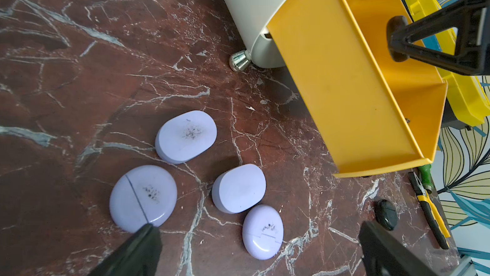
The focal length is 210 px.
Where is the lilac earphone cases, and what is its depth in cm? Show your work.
Pixel: (239, 188)
Opposite edges: (213, 202), (264, 176)
Size in the image = sqrt((264 - 213)^2 + (202 - 176)^2) = 57 px
Real size ≈ 6.1 cm
Depth = focal length * real size / size in the image = 210 * 6.1 / 57 = 22.5 cm
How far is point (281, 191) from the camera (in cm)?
27.8
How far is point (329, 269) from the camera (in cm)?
28.3
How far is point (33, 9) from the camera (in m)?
0.184
